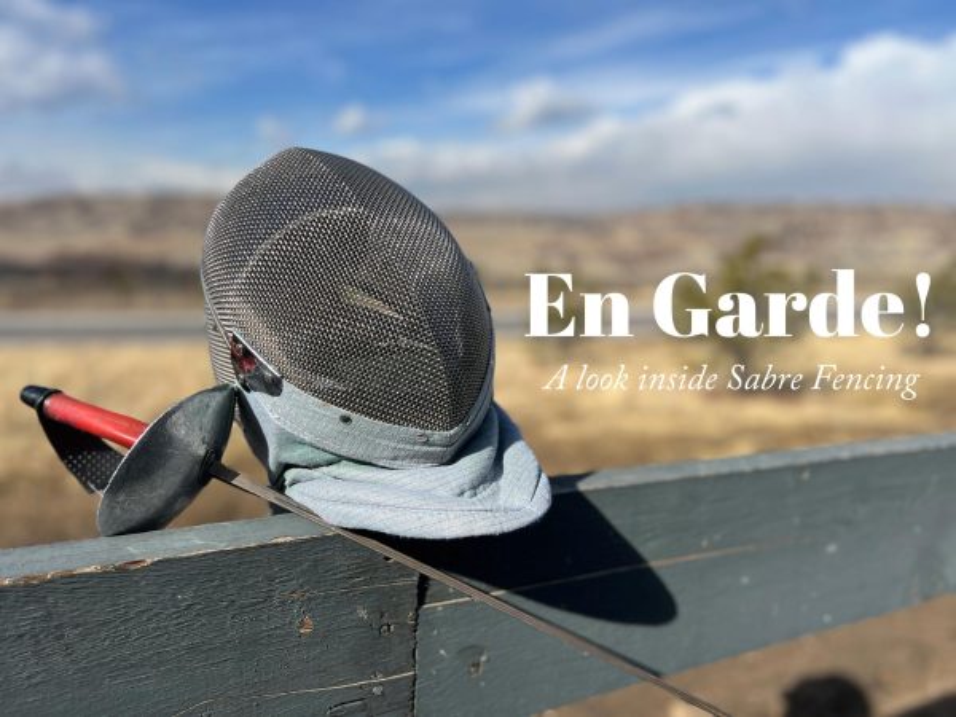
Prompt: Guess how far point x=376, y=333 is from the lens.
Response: 115 cm

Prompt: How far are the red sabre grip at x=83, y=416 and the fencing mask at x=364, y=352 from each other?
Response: 25 cm

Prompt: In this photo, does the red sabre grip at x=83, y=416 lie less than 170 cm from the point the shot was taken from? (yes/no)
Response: yes

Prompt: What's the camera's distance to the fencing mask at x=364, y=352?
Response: 115 cm

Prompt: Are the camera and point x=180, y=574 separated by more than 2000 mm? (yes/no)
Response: no

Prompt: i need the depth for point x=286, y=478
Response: 119 cm

